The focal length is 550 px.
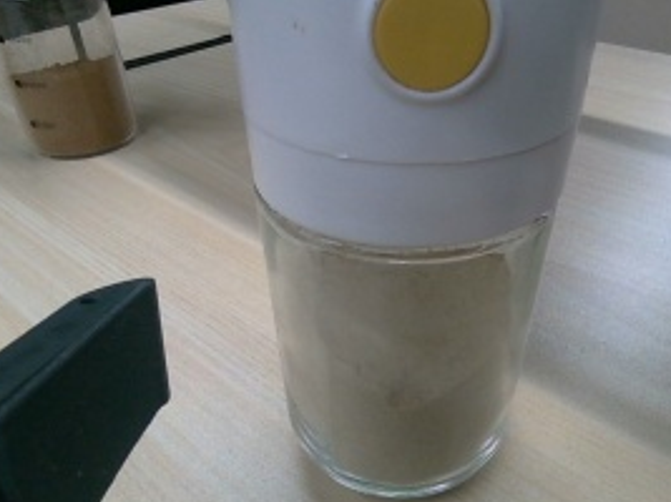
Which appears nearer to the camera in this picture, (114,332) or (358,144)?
(114,332)

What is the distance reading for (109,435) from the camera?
82mm

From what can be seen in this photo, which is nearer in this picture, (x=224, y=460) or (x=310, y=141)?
(x=310, y=141)

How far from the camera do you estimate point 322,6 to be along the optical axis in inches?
3.97

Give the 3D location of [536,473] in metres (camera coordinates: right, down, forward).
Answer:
(0.075, 0.083, 0.198)

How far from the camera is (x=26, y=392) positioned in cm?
6.5

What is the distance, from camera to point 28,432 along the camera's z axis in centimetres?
6.4

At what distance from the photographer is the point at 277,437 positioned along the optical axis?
221 millimetres

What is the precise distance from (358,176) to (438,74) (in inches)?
1.10

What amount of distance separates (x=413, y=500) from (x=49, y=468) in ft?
0.51

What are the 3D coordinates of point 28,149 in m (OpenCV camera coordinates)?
(-0.244, -0.081, 0.454)

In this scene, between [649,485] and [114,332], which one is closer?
[114,332]

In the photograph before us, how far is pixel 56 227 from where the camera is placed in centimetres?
35.9

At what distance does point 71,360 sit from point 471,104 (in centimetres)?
8.1

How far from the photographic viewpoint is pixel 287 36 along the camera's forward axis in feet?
0.35

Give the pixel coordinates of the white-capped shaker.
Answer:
(413, 217)

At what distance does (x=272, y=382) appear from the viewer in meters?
0.24

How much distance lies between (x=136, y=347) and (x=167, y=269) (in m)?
0.24
